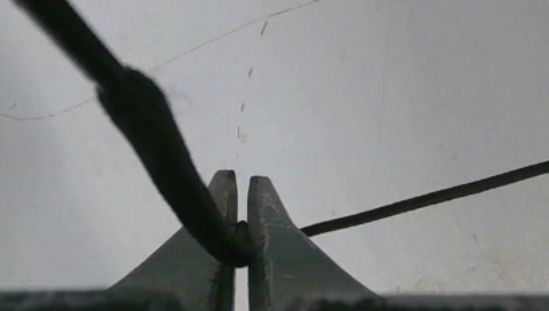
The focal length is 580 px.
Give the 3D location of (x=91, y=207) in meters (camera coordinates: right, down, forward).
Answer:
(-0.084, 0.024, 0.263)

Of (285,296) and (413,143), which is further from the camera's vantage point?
(413,143)

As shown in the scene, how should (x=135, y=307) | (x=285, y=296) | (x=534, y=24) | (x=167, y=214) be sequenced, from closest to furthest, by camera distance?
(x=135, y=307) < (x=285, y=296) < (x=534, y=24) < (x=167, y=214)

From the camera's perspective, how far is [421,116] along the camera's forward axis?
0.249m

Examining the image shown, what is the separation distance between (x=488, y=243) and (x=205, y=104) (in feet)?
0.469

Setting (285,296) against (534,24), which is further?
(534,24)

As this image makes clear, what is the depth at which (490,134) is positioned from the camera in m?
0.251

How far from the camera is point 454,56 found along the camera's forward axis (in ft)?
0.789

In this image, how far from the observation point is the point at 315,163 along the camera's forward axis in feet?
0.838

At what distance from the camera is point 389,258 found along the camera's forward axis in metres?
0.270

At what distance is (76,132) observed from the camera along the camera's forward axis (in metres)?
0.251

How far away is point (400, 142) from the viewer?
0.828ft

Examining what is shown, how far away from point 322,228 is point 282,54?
0.269 ft

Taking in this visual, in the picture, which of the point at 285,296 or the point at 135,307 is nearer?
the point at 135,307

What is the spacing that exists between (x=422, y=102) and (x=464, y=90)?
18 mm

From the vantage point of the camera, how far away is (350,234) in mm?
266

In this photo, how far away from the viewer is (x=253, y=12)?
23.5 cm

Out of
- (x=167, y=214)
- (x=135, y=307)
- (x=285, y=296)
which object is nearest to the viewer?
(x=135, y=307)

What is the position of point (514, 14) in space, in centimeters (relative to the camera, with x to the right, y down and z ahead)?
(9.8, -5.8, 23.5)

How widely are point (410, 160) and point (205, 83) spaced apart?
96 mm

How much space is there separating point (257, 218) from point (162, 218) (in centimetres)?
16.3

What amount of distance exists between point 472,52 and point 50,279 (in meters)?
0.218

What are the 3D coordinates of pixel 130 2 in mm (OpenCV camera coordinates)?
(-60, -64, 234)
